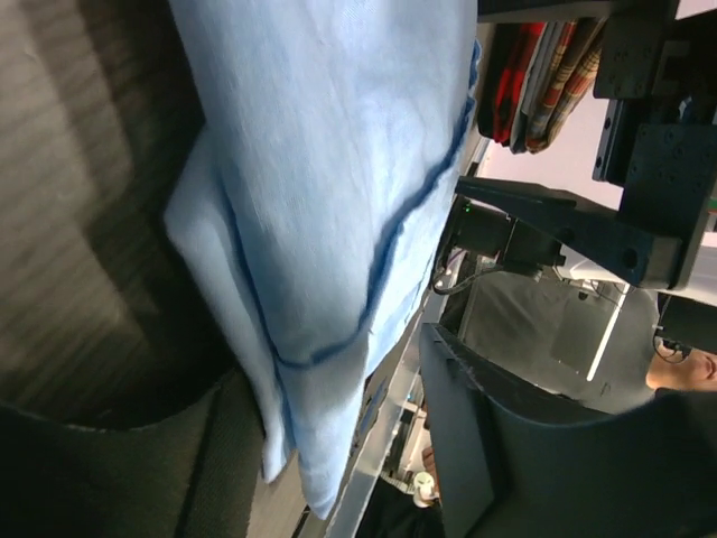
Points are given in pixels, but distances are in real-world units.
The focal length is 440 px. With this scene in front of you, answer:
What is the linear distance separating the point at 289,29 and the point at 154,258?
48 mm

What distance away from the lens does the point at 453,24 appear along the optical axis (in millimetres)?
135

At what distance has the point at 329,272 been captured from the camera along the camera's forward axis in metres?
0.10

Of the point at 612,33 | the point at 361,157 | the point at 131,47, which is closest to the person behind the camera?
the point at 131,47

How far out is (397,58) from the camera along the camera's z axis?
11.3 centimetres

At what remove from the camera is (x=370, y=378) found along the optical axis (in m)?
0.39

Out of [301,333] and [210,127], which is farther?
[301,333]

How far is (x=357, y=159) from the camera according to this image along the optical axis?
9.9cm

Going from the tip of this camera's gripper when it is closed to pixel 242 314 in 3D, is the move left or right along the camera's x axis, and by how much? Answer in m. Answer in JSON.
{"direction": "left", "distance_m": 0.021}

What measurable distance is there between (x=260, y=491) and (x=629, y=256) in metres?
0.18

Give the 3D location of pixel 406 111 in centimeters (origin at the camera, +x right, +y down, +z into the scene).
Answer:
(1.3, -4.5, 12.5)

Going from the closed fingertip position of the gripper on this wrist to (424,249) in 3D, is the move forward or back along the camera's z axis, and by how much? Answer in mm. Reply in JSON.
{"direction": "forward", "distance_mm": 33}

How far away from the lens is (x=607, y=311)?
1044mm

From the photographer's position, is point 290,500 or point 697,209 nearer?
point 697,209

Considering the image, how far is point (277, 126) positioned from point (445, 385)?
74 millimetres

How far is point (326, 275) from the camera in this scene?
0.10m

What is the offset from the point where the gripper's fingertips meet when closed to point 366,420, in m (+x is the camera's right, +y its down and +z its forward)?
(0.011, 0.130, 0.287)

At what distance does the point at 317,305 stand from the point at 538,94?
1.370 feet

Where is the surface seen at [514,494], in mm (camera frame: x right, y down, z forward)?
(24, 35, 67)

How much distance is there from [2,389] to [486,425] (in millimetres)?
78

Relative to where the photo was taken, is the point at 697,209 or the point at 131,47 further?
the point at 697,209

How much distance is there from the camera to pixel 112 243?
74 millimetres

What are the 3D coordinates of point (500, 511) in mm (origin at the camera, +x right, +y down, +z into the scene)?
(24, 41, 74)

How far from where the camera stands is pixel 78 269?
69mm

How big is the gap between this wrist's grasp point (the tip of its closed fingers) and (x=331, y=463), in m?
0.05

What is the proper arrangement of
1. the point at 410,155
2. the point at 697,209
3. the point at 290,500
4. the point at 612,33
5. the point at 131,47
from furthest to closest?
1. the point at 290,500
2. the point at 612,33
3. the point at 697,209
4. the point at 410,155
5. the point at 131,47
